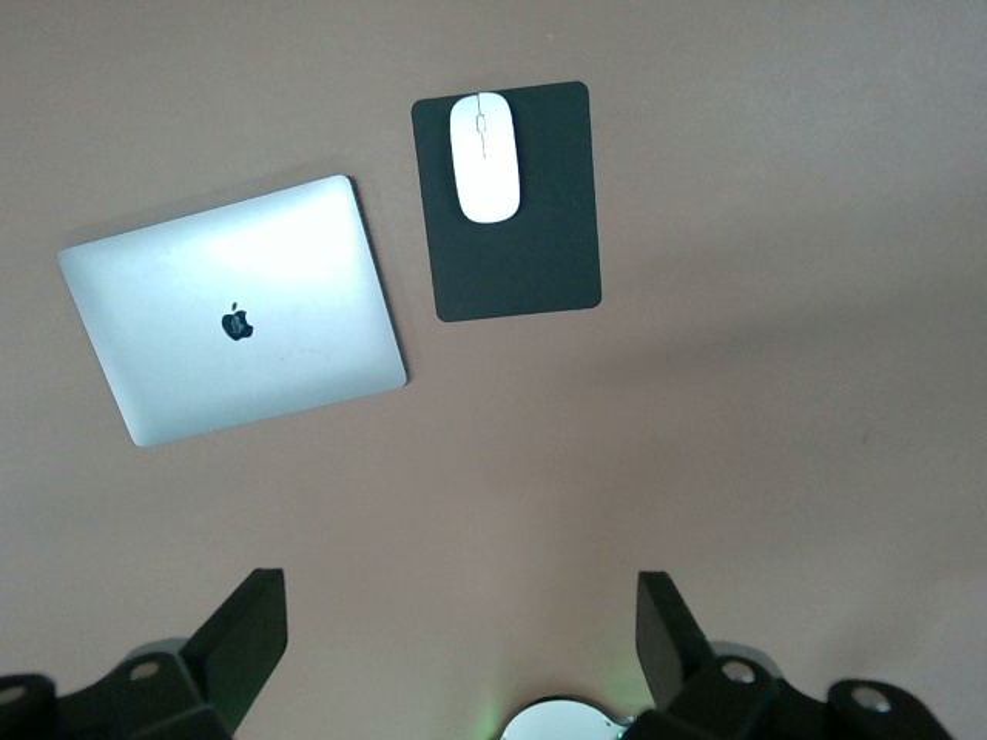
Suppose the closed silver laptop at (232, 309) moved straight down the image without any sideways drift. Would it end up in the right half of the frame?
No.
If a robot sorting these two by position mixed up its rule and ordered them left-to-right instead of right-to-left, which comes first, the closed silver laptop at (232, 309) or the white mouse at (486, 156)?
The closed silver laptop.
